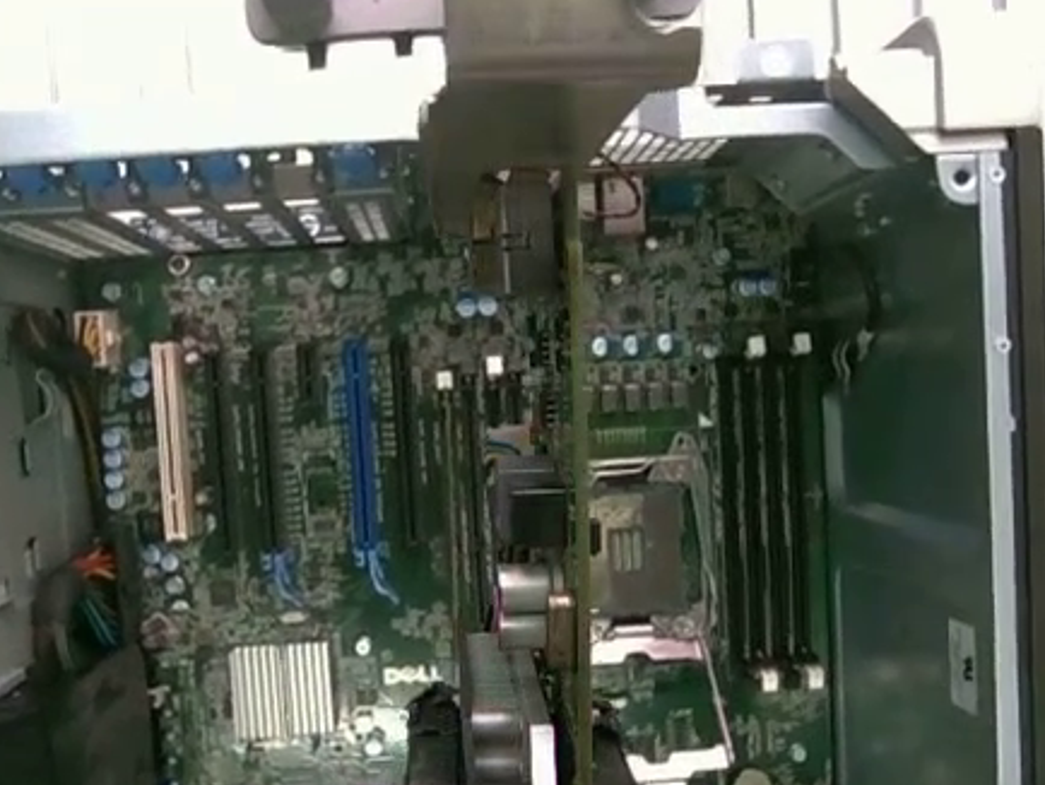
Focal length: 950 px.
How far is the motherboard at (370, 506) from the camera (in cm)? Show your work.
Actual size ≈ 31.8 cm
Opposite edges: (108, 515), (820, 493)
Size in the image = sqrt((820 - 108)^2 + (515 - 493)^2) = 712 px
Distance from the camera = focal length * actual size / size in the image = 950 * 31.8 / 712 = 42.4 cm
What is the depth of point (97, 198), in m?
0.309
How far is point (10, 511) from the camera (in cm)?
34.9
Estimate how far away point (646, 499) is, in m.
0.423
